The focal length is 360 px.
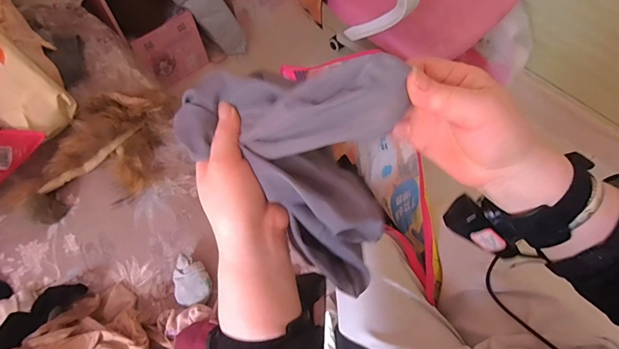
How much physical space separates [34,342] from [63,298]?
93 mm

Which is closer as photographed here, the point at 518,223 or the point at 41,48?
the point at 518,223

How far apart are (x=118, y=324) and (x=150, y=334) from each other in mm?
64

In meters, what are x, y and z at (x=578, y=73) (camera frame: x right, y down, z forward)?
(0.797, -0.296, 1.051)

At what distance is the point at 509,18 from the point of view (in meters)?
1.06

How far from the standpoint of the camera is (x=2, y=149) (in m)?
0.63

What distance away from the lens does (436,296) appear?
1.870 ft

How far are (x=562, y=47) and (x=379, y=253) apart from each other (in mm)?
942

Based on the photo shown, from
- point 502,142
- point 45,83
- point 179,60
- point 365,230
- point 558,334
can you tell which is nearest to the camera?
point 502,142

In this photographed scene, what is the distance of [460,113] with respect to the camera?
22.6 cm

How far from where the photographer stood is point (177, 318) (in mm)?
543

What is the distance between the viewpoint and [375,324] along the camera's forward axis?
476 mm

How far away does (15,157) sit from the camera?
64.0 centimetres

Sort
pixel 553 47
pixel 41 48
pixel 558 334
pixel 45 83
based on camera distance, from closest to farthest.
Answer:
1. pixel 558 334
2. pixel 45 83
3. pixel 41 48
4. pixel 553 47

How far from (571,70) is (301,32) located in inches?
41.40

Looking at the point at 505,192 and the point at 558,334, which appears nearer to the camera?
the point at 505,192

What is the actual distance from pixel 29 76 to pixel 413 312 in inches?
30.10

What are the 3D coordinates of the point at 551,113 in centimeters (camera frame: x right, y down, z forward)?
(78.2, -19.5, 114.3)

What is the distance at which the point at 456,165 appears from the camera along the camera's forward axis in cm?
26.9

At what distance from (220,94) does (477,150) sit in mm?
195

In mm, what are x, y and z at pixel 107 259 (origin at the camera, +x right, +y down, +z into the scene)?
(-355, 150, 633)

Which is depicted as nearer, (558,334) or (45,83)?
(558,334)

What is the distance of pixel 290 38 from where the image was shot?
165.3 centimetres
